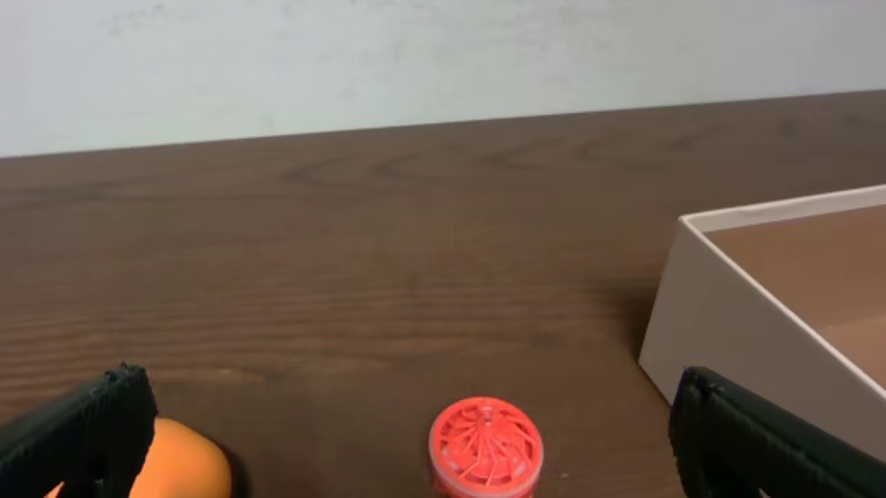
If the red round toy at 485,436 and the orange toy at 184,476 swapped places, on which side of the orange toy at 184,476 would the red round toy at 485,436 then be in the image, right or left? left
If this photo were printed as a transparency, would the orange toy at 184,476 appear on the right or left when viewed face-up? left
